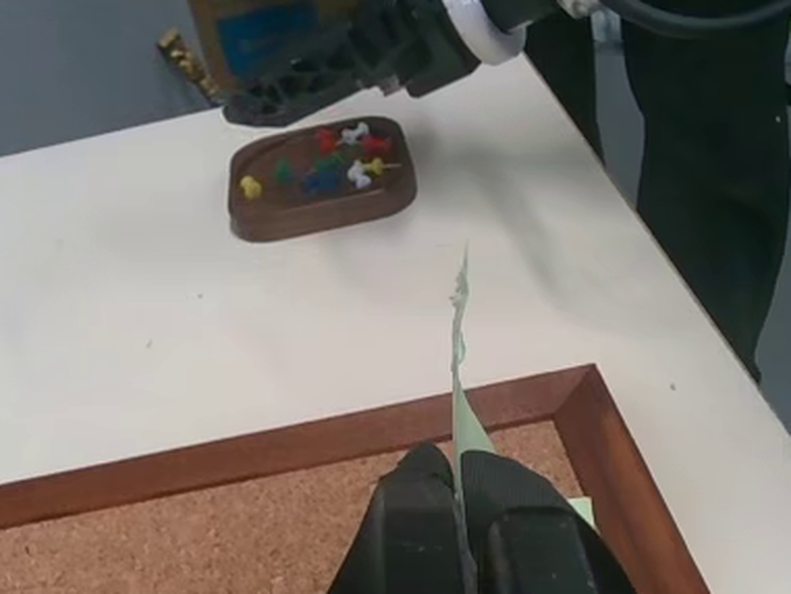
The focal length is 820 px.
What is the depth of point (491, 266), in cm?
32.4
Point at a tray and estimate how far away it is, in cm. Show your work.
Position in the image: (320, 187)
Opposite edges: (226, 197), (411, 160)
Span in pixels = √((411 − 226)² + (197 − 160)²) = 189 px
Physical span ≈ 8.9 cm
Distance from the camera = focal length × physical span / span in pixels = 820 × 8.9 / 189 = 38.6 cm
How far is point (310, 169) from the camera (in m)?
0.392
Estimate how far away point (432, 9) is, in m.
0.300
